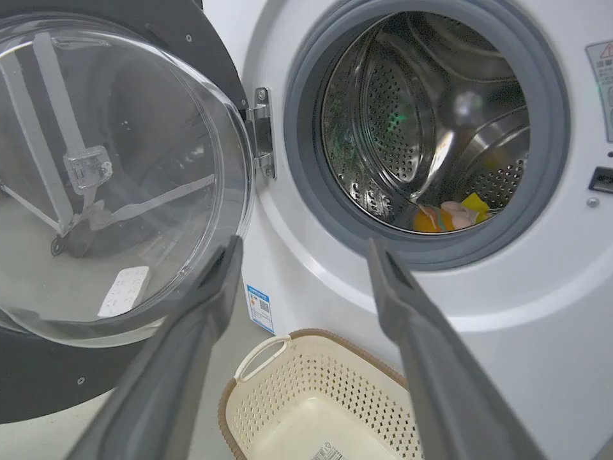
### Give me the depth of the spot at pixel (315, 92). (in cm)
43.9

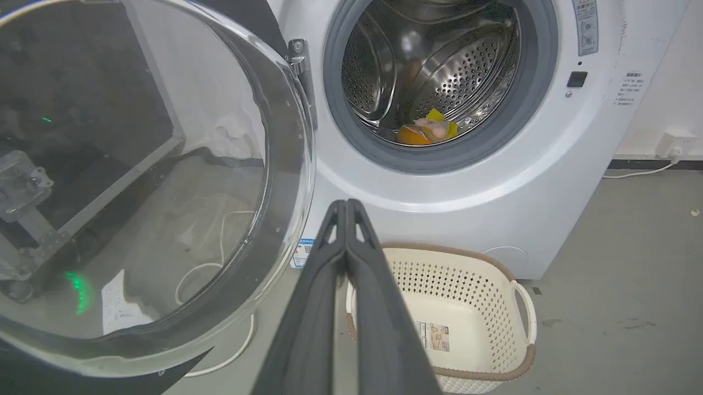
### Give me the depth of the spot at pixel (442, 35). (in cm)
69.2

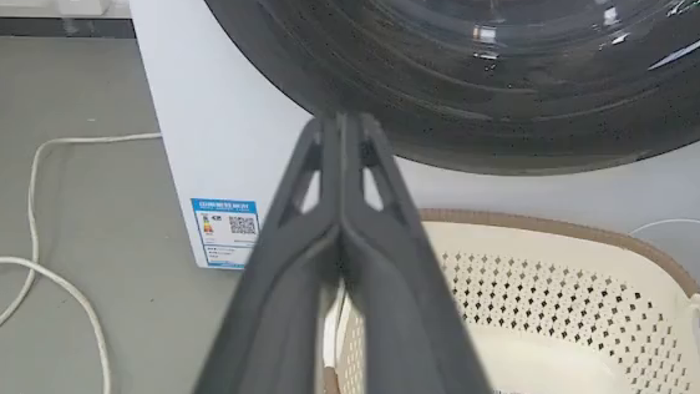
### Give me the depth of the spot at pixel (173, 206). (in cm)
83.3

